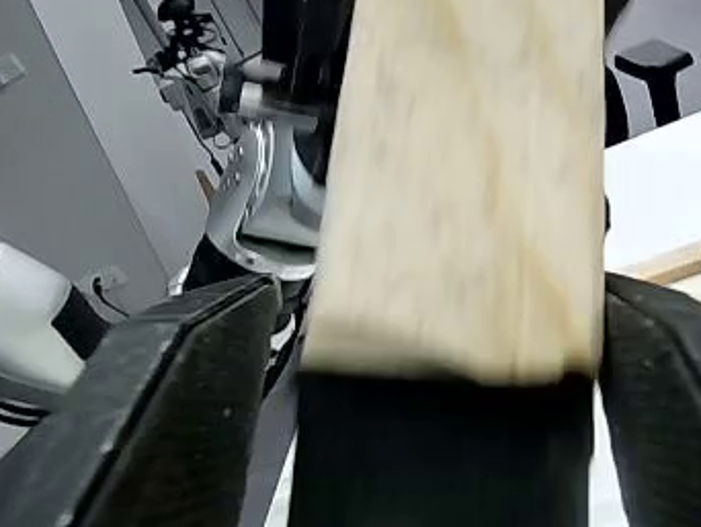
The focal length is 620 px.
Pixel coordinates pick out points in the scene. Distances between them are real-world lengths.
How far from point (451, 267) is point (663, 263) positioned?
0.37 metres

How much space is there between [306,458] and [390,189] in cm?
4.1

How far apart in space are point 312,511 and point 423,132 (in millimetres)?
58

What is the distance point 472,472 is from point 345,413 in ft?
0.07

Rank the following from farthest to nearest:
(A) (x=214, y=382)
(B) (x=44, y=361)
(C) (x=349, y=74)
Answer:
(B) (x=44, y=361), (C) (x=349, y=74), (A) (x=214, y=382)

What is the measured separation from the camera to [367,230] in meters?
0.09

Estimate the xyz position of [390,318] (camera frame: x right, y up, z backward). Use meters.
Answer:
(0.006, -0.008, -0.088)

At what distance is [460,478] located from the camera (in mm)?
86

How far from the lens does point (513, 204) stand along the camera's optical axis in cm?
8.7

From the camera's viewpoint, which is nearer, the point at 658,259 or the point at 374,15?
the point at 374,15

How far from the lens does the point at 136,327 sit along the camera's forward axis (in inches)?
3.17

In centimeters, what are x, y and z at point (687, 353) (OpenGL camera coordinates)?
(3.7, -1.0, -6.4)

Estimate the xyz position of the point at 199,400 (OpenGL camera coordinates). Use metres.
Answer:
(-0.018, -0.016, -0.077)

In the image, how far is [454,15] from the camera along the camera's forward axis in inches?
3.90

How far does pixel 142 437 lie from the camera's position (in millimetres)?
64

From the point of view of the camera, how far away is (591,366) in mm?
85

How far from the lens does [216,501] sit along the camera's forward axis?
82 millimetres

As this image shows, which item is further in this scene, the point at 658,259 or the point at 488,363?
the point at 658,259

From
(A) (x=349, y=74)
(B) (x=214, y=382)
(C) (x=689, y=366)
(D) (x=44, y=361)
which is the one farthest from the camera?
(D) (x=44, y=361)

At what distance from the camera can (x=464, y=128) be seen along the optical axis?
9.2 cm

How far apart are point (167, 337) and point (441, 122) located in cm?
4.9

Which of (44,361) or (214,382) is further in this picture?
(44,361)

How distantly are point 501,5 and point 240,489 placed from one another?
84 mm
